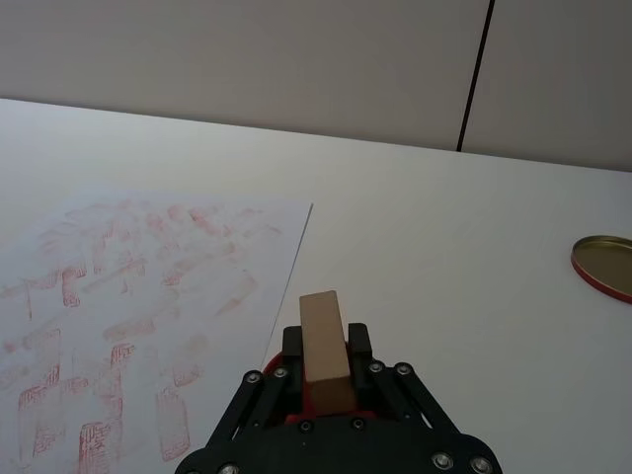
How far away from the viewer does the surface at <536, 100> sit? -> 0.358 m.
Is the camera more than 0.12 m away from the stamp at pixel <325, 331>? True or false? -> True.
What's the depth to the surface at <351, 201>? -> 0.332 m.
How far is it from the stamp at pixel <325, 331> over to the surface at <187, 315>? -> 0.114 m.
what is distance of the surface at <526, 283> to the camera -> 0.257 m.
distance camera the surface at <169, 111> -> 0.480 m.
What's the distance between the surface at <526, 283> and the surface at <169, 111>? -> 0.434 m.
